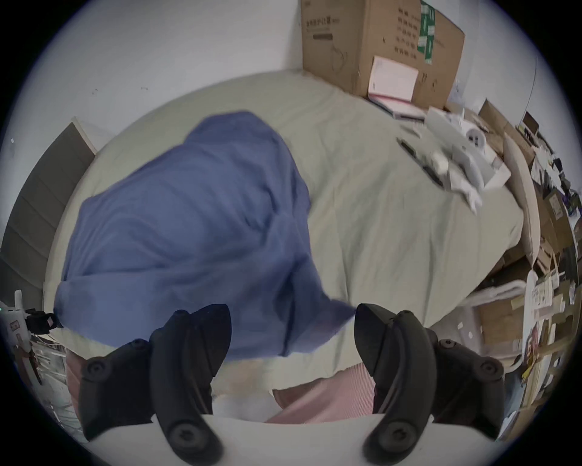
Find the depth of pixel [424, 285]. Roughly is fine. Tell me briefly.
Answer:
Pixel [424, 285] sits about 16 cm away.
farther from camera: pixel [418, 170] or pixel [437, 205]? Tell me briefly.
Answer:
Pixel [418, 170].
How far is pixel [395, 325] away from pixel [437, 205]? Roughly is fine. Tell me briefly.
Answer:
approx 25 cm
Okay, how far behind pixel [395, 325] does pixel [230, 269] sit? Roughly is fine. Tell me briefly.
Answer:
By about 12 cm.
